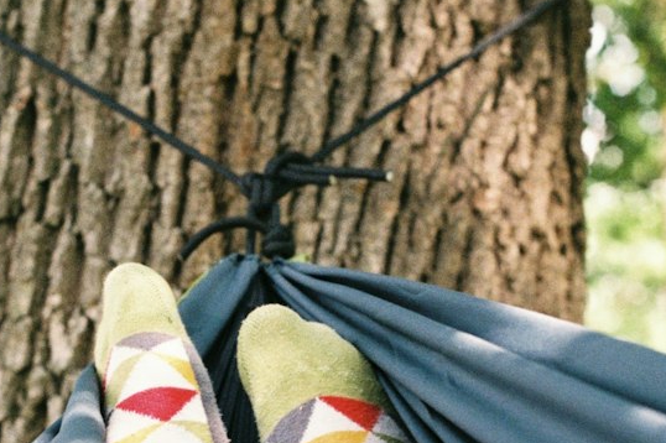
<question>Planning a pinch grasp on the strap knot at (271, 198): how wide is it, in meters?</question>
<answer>The span of the strap knot at (271, 198) from edge to edge is 0.049 m.</answer>
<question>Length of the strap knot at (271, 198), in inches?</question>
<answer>The real-world length of the strap knot at (271, 198) comes to approximately 4.9 in.</answer>
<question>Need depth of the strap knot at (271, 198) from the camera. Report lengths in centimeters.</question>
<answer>Along the camera's viewing axis, the strap knot at (271, 198) is 107.9 cm out.</answer>
